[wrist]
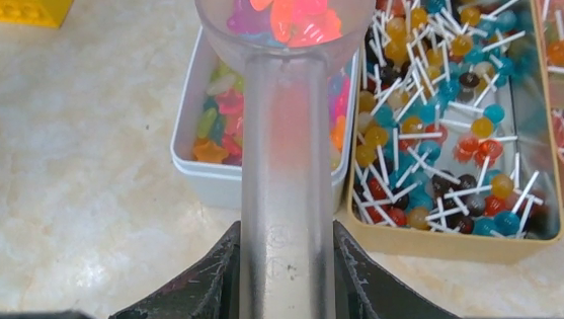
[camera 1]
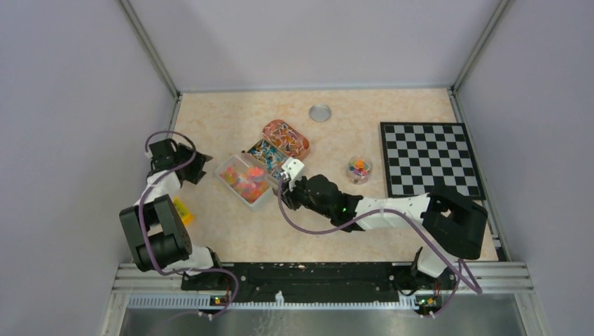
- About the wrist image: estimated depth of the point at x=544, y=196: 24.8 cm
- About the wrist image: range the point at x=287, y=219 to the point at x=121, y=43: 30.4 cm
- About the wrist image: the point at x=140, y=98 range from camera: 33.7 cm
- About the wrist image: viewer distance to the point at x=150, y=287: 27.5 cm
